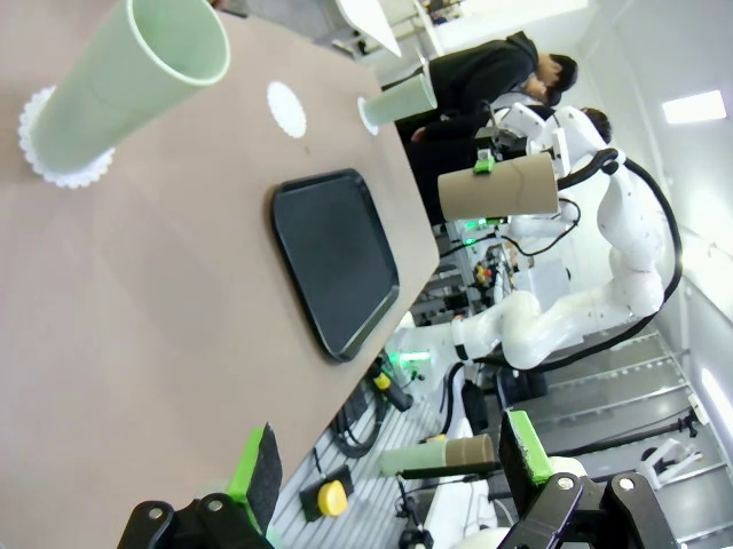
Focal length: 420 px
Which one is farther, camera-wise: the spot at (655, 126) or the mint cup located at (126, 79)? The spot at (655, 126).
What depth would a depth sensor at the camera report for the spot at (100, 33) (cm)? 17.4 cm.
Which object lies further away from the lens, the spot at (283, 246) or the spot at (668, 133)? The spot at (668, 133).
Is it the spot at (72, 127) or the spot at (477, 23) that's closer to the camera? The spot at (72, 127).
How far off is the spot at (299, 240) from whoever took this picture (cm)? 55.8 cm.
